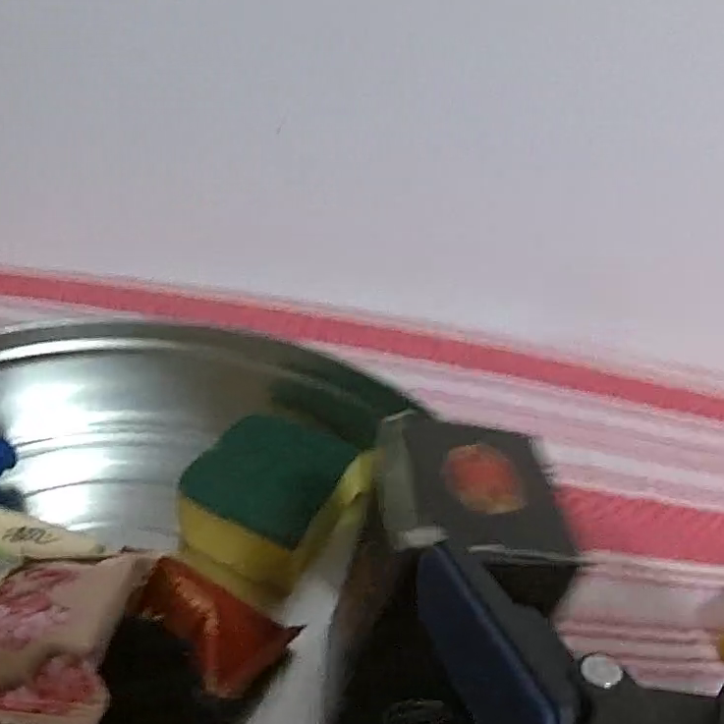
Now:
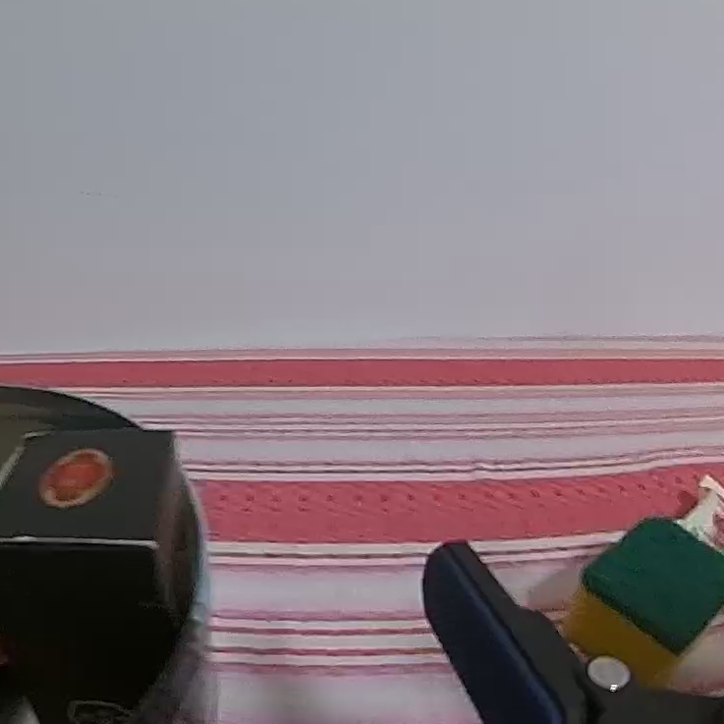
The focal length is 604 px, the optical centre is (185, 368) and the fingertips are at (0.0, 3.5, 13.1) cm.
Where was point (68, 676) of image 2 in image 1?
[420, 676]
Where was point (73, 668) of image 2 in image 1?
[427, 668]
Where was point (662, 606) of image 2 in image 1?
out of view
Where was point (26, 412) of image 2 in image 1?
[262, 360]
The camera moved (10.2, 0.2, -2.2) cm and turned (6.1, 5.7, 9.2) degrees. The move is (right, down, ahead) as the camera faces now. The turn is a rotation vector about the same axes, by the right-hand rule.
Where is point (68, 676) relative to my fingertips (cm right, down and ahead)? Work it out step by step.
In image 1: (420, 676)
Lens distortion: too large to triangulate
Depth by eye: about 15.6 cm
Right of the camera: about -3.4 cm
Down from the camera: about 8.9 cm
From the fingertips = (right, down, depth) - fingertips = (-3.4, 8.9, 15.6) - (0.0, 3.5, 13.1) = (-3.4, 5.4, 2.5) cm
Is that point where the fingertips would close? no
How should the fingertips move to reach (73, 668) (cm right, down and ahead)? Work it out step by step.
In image 1: (427, 668)
Lens distortion: too large to triangulate
Depth by eye: about 15.4 cm
Right of the camera: about -3.2 cm
Down from the camera: about 8.5 cm
From the fingertips = (right, down, depth) - fingertips = (-3.2, 8.5, 15.4) - (0.0, 3.5, 13.1) = (-3.2, 5.0, 2.3) cm
Is that point where the fingertips would close? no
